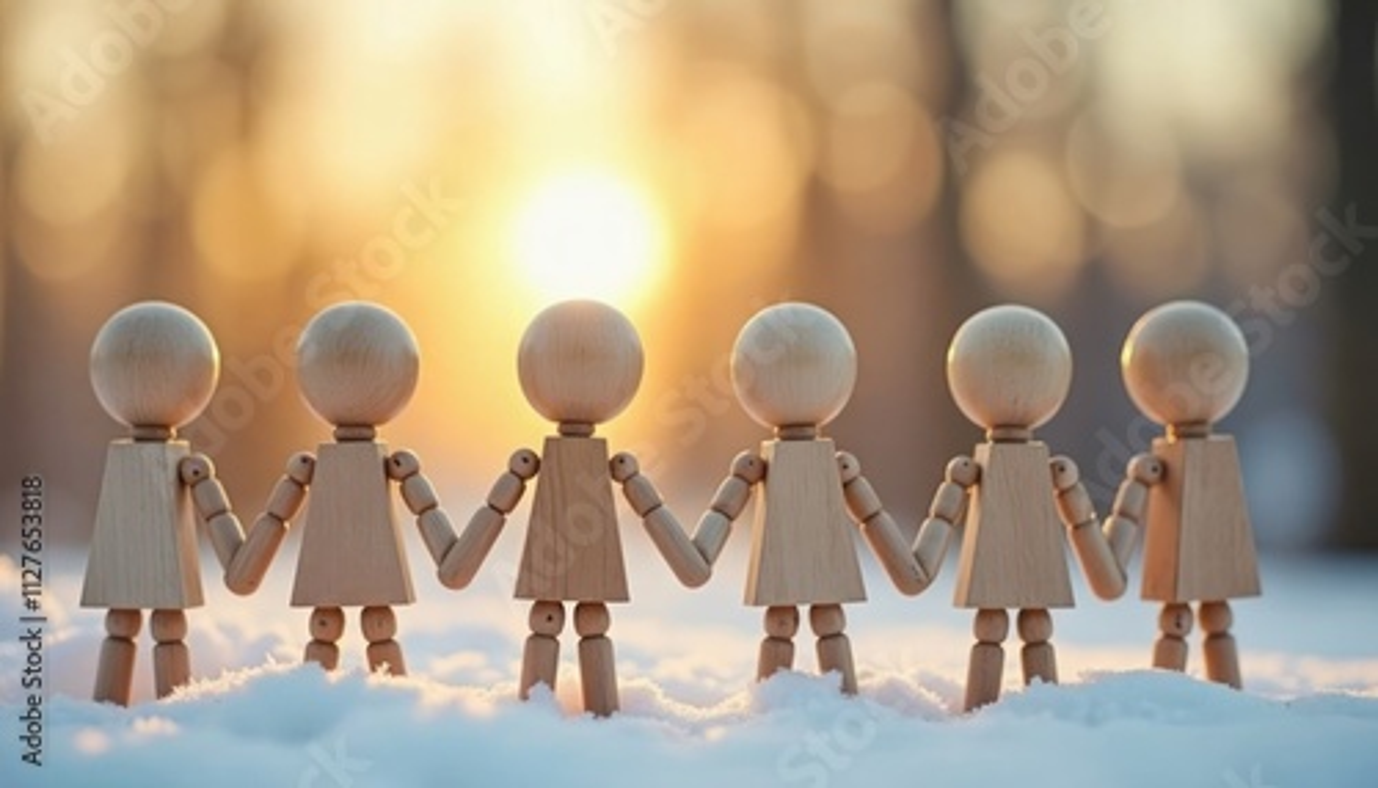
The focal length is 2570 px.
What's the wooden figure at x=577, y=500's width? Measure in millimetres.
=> 56 mm
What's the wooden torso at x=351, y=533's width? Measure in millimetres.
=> 24 mm
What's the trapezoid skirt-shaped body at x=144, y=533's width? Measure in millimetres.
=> 24 mm
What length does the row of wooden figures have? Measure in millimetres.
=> 276 mm
